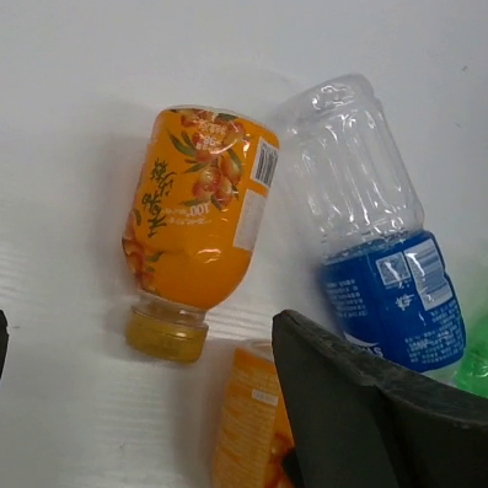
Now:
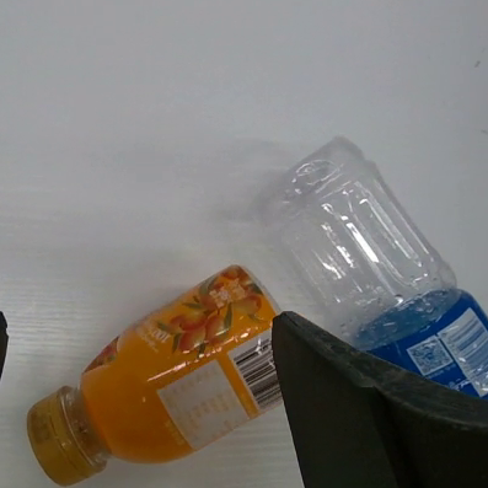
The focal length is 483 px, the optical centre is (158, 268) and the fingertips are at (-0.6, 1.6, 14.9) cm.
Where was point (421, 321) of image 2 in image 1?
[391, 240]
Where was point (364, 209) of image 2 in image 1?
[368, 135]
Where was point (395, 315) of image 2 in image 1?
[372, 231]
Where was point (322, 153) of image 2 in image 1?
[340, 80]
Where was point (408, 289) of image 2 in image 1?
[388, 213]
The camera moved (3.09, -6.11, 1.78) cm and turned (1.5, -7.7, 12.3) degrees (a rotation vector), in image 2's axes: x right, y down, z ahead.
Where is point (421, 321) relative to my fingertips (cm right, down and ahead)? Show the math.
In image 1: (391, 240)
Lens distortion: small
Corrected for the turn = (391, 240) rotated by (-1.5, 7.7, -12.3) degrees = (465, 191)
Parallax in y = 191 - 321 = -130 px
Pixels from centre = 191 - 268 = -77 px
Depth = (focal length * move down - pixels from centre * move ahead) / parallax = (483 * (-6.11) - (-77) * 1.78) / (-130) = (-2951.13 - (-137.06)) / (-130) = -2814.07 / (-130) = 21.6 cm
Right of the camera = (x - centre x) * depth / focal length = (421 - 158) * 21.6 / 483 = 11.8 cm
Down from the camera = (y - centre y) * depth / focal length = (321 - 268) * 21.6 / 483 = 2.4 cm
Offset = (right, down, depth) - fingertips = (11.8, 2.4, 21.6) - (-0.6, 1.6, 14.9) = (12.4, 0.8, 6.7) cm
Would closing now pinch that exact spot? no
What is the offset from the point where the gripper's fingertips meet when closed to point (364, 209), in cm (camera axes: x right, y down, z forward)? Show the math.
In image 1: (368, 135)
Lens distortion: small
Corrected for the turn = (368, 135) rotated by (-1.5, 7.7, -12.3) degrees = (413, 89)
Parallax in y = 89 - 209 = -120 px
Pixels from centre = 89 - 268 = -179 px
Depth = (focal length * move down - pixels from centre * move ahead) / parallax = (483 * (-6.11) - (-179) * 1.78) / (-120) = (-2951.13 - (-318.62)) / (-120) = -2632.51 / (-120) = 21.9 cm
Right of the camera = (x - centre x) * depth / focal length = (364 - 158) * 21.9 / 483 = 9.3 cm
Down from the camera = (y - centre y) * depth / focal length = (209 - 268) * 21.9 / 483 = -2.7 cm
Offset = (right, down, depth) - fingertips = (9.3, -2.7, 21.9) - (-0.6, 1.6, 14.9) = (9.9, -4.3, 7.0) cm
Would closing now pinch that exact spot? no
